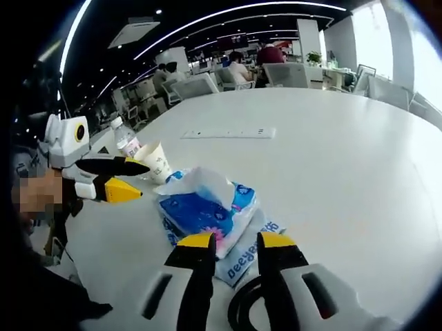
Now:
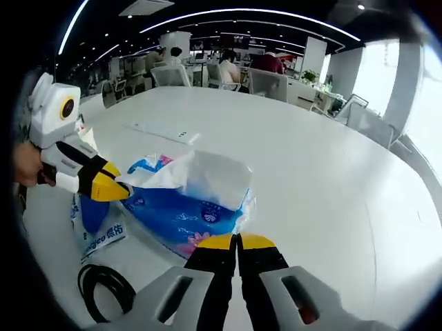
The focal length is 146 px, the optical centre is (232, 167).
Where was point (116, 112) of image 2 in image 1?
[157, 130]
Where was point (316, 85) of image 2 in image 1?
[323, 65]
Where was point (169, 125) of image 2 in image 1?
[236, 127]
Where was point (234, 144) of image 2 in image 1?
[307, 131]
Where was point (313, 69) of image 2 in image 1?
[314, 49]
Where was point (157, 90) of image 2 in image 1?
[188, 102]
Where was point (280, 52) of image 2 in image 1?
[274, 41]
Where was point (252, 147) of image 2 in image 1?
[321, 131]
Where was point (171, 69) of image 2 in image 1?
[195, 80]
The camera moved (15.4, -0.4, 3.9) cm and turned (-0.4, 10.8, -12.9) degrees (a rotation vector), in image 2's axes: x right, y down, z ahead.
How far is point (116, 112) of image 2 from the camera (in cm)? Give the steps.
Match in image 1: (157, 130)
Lens distortion: too large to triangulate
Estimated depth ≈ 51.8 cm
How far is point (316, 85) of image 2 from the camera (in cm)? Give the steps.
Match in image 1: (323, 65)
Lens distortion: too large to triangulate
Estimated depth ≈ 233.5 cm
